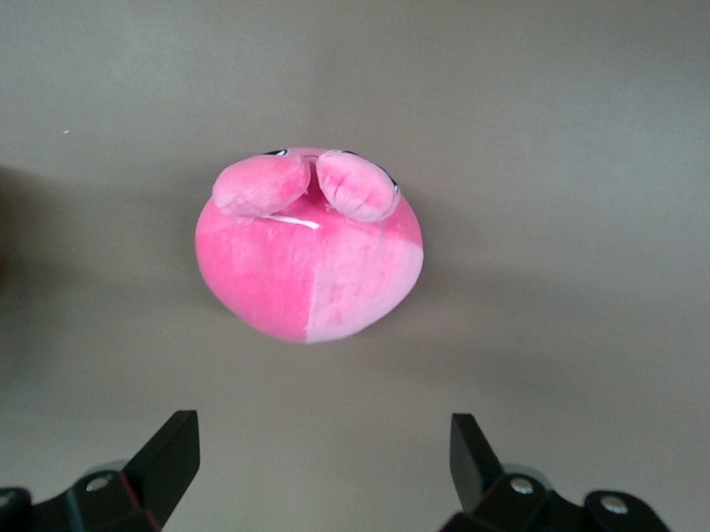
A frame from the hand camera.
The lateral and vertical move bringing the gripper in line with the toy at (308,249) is 0.021 metres to the left and 0.057 metres up.
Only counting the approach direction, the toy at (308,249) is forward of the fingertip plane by 0.131 metres.
